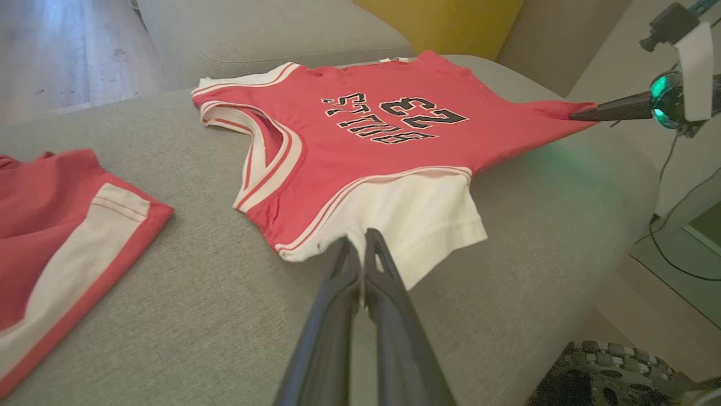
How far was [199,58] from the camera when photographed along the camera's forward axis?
525mm

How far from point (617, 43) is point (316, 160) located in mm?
1144

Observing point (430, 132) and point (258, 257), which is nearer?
point (258, 257)

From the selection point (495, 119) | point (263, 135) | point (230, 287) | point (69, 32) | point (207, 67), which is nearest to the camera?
point (230, 287)

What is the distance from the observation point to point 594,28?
765 millimetres

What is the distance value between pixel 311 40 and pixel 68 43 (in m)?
1.367

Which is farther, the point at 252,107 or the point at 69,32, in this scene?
the point at 69,32

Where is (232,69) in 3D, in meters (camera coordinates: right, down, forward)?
(-0.245, -0.280, 0.519)

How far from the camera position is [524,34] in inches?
32.39

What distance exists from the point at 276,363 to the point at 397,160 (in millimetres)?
191

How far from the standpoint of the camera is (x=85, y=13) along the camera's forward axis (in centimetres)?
134.3

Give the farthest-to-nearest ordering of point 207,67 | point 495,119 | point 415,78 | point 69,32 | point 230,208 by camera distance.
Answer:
point 69,32 > point 207,67 > point 415,78 > point 495,119 > point 230,208

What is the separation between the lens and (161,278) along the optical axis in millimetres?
190

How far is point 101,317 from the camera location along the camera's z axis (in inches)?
6.66

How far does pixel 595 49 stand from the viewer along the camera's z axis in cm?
85.7

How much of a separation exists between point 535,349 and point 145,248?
0.316 metres

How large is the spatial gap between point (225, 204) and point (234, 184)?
2.3 cm

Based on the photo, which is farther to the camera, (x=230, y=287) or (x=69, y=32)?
(x=69, y=32)

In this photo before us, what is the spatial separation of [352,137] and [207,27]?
0.504 metres

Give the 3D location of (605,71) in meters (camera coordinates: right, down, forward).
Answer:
(0.819, -0.482, 0.882)

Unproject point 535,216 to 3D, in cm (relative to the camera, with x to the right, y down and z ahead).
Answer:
(19.5, 0.1, 30.4)

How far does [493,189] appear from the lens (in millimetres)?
308

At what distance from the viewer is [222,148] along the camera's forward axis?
0.276 meters
